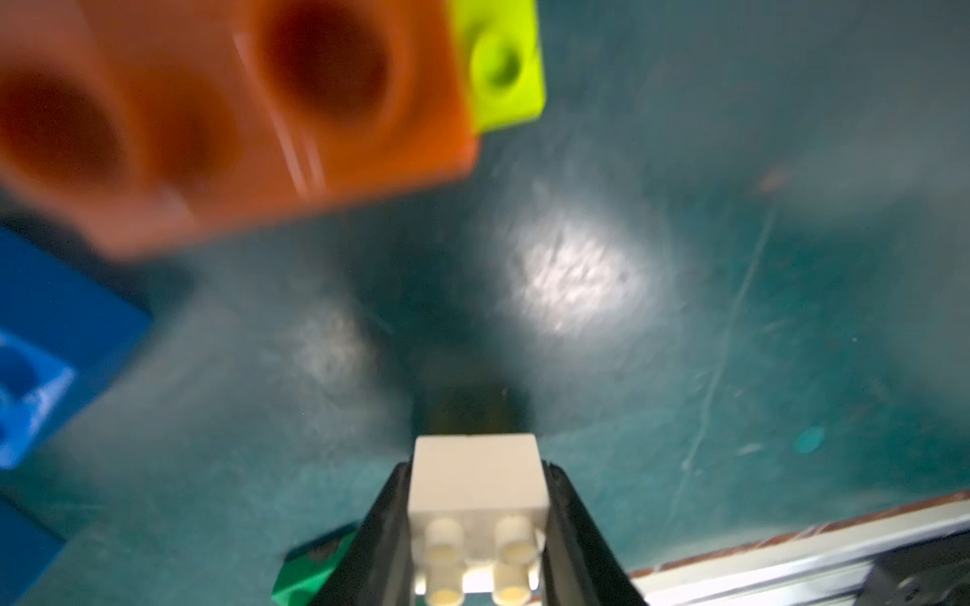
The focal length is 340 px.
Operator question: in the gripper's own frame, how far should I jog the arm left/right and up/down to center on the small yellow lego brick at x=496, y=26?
3 millimeters to the right, 100 millimeters up
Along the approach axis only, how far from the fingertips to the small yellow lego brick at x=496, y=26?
8 millimeters
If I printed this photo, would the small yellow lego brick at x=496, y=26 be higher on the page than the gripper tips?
Yep
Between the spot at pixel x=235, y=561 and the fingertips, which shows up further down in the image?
The spot at pixel x=235, y=561
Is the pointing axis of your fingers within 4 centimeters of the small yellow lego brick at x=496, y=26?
Nope
